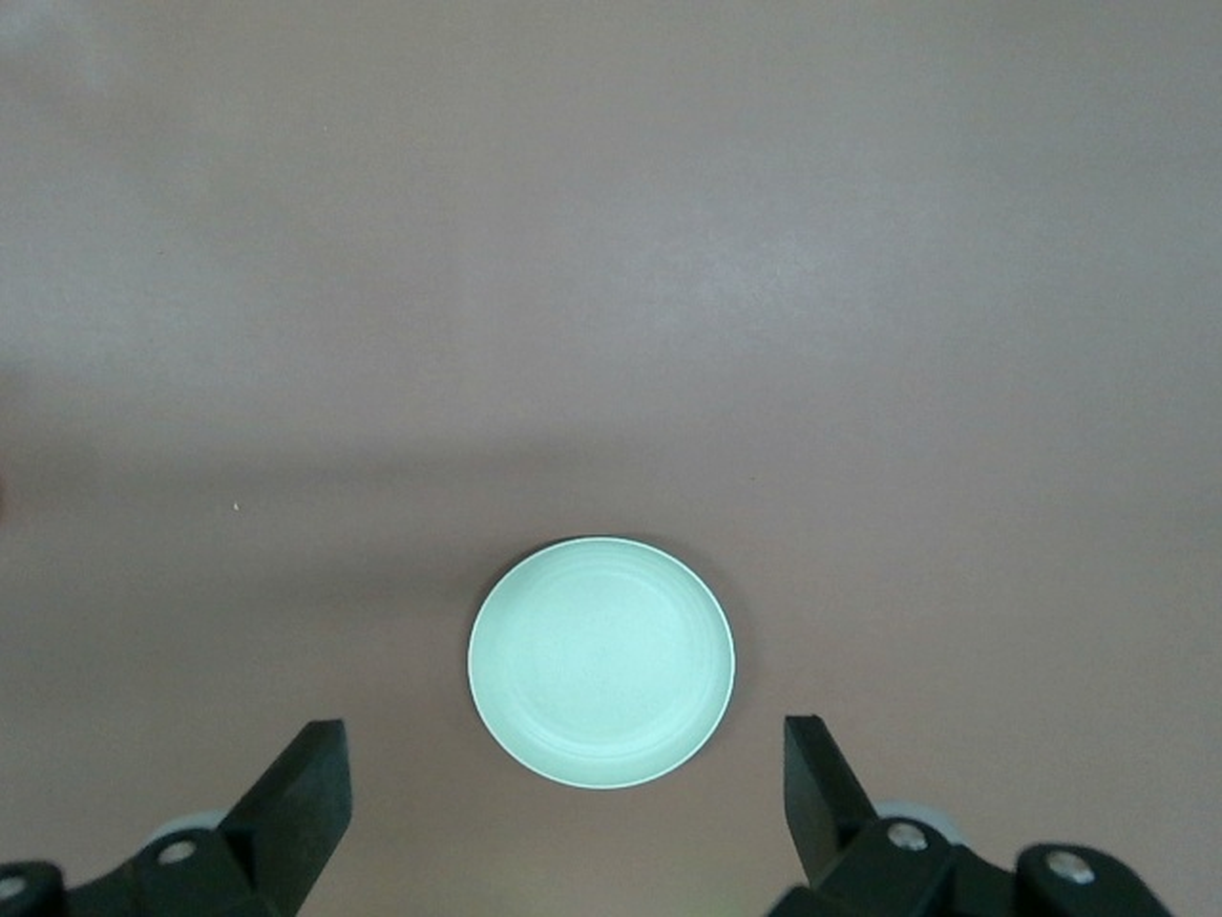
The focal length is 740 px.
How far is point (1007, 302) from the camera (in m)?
0.590
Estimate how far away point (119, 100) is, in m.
0.574
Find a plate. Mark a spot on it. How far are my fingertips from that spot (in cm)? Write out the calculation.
Where the fingertips would meet: at (567, 730), depth ≈ 16.4 cm
Plate: at (600, 660), depth ≈ 63.8 cm
Forward = object depth − fingertip depth = 63.8 − 16.4 = 47.4 cm
Right of the fingertips ≈ -0.2 cm
Down from the fingertips ≈ 11.1 cm
Total distance = √(forward² + right² + down²) = √(47.4² + (-0.2)² + 11.1²) = 48.7 cm
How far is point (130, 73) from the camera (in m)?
0.570
